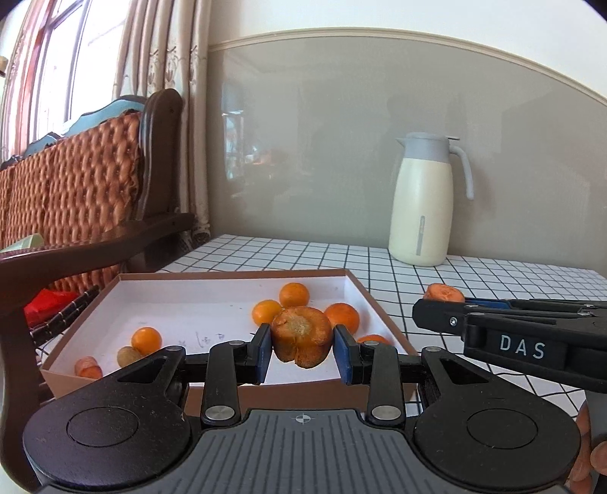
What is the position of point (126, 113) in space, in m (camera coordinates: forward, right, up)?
(0.568, -0.471, 0.397)

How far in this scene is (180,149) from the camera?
65.5 cm

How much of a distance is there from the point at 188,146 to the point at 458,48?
0.757 m

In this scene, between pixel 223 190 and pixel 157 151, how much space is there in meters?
0.218

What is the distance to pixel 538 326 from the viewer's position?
0.239 feet

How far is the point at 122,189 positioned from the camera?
1.825 ft

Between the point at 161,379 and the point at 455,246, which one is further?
the point at 455,246

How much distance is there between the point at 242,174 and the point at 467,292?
59.5cm

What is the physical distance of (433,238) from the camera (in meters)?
0.522

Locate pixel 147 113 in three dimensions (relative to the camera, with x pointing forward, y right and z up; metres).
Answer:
(0.531, -0.371, 0.353)

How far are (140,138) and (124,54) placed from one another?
1.276 ft

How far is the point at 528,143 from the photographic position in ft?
1.680

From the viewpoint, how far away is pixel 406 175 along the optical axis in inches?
20.58

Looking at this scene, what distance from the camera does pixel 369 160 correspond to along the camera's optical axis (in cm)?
63.3

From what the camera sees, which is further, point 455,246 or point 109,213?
point 455,246

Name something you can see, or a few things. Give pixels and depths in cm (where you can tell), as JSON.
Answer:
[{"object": "pale round fruit", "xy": [129, 355]}, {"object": "cream thermos jug", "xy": [423, 205], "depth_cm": 50.9}, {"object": "shallow brown box", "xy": [171, 300], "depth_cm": 36.0}, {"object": "orange woven cushion", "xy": [76, 190], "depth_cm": 59.4}, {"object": "checked tablecloth", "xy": [493, 281], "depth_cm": 47.6}, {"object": "red bag", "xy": [46, 304]}]

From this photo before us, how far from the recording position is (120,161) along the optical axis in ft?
1.823

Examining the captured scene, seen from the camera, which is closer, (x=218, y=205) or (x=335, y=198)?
(x=335, y=198)
